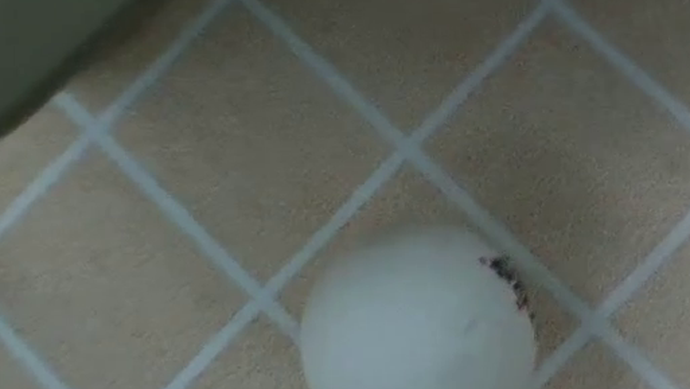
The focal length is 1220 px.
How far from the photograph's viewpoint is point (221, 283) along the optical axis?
0.740ft

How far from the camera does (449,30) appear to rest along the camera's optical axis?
9.15 inches

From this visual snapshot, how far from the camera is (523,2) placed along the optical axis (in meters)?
0.23

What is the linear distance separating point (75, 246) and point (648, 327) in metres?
0.11

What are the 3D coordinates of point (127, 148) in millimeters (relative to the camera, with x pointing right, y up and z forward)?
(-42, 9, 231)

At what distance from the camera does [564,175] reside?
0.23 meters

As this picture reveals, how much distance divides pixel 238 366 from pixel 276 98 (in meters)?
0.05

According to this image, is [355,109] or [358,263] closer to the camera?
[358,263]

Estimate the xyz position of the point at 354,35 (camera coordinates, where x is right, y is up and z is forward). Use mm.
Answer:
(2, 30, 233)

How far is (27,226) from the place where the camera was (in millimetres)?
230

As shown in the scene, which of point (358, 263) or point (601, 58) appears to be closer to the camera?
point (358, 263)

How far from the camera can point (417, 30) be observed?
0.23m

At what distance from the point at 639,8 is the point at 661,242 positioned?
44 mm

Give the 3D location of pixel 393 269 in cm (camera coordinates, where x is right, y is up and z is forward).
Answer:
(0.7, -1.2, 18.8)

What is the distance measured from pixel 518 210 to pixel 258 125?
0.167 ft

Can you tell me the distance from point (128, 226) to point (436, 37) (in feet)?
0.22

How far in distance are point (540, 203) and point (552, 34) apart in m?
0.03

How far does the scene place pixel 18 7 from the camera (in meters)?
0.14

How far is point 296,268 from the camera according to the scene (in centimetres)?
22.5

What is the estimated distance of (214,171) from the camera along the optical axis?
0.23 m

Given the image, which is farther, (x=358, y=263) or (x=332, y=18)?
(x=332, y=18)
